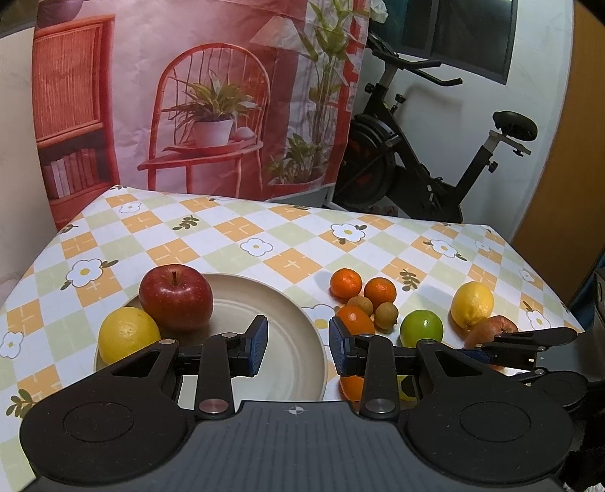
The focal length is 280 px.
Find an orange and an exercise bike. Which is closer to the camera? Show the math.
Orange: at (345, 282), depth ≈ 31.5 cm
Exercise bike: at (370, 175), depth ≈ 137.3 cm
Depths: 31.5 < 137.3
Closer to the camera: orange
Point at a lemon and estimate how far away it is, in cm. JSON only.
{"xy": [127, 330], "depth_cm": 18.0}
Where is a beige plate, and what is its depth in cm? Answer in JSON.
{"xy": [293, 368], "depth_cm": 23.5}
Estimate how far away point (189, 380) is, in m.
0.20
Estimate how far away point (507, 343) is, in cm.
19.3
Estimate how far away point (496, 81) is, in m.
0.97
